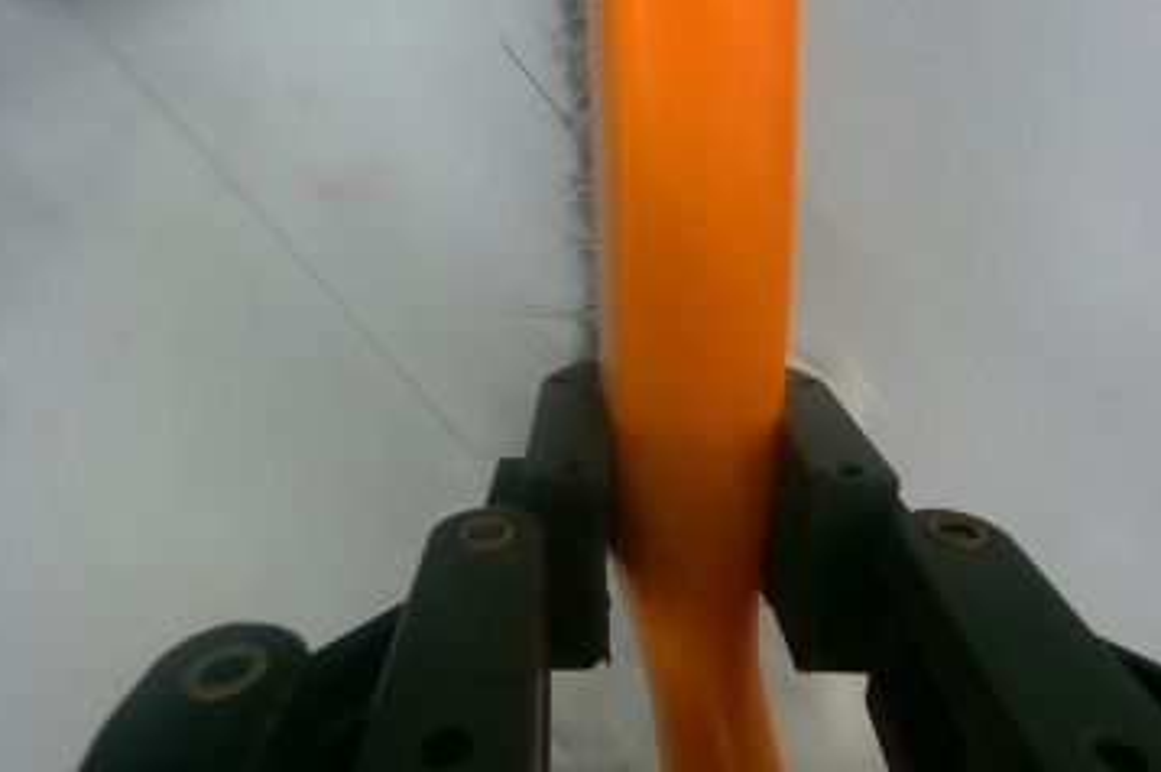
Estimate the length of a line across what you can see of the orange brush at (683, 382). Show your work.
Actual size ≈ 2.3 cm
Edges: (601, 382), (783, 382)
Apparent size = 783 − 601 = 182 px
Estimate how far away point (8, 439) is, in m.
0.185
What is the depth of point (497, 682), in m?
0.053
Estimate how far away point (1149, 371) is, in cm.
12.9
